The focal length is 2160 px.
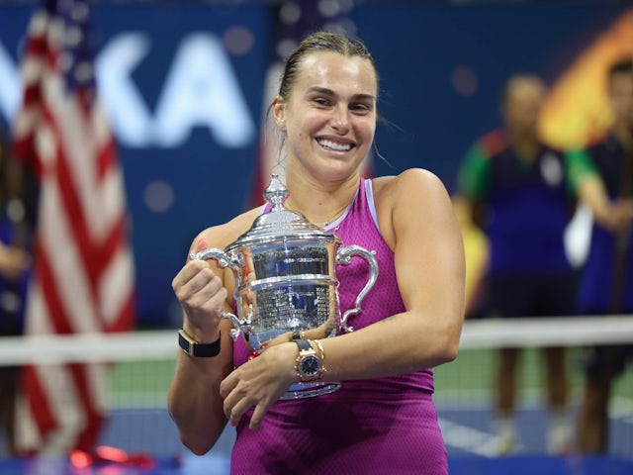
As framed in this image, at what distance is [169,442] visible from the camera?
1287 cm

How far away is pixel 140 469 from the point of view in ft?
28.9

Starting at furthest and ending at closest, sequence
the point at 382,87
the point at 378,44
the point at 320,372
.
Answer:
the point at 378,44, the point at 382,87, the point at 320,372

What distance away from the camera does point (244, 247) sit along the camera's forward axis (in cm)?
374

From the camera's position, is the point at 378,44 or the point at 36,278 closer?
the point at 36,278

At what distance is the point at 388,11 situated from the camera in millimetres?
21187

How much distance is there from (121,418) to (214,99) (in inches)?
242

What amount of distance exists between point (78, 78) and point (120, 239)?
3.07ft

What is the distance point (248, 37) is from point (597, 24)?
345 cm

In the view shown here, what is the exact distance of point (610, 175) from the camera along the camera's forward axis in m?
11.7

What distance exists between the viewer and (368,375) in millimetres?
3518

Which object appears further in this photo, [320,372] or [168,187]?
[168,187]

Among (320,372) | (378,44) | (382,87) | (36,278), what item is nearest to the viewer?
(320,372)

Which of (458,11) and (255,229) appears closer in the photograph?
(255,229)

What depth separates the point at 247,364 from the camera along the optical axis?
350cm

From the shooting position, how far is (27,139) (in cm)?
1199

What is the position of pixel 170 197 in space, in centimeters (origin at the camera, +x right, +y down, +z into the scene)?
(-148, -41, 2189)

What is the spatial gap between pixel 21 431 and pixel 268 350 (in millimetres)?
7954

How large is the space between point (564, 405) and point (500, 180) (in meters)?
1.40

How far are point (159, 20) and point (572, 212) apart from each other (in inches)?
386

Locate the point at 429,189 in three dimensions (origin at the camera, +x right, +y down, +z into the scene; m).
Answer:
(0.21, -0.09, 3.92)

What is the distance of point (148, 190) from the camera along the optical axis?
21734 millimetres

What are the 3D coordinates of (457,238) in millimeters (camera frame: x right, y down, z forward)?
(252, 3, 3850)
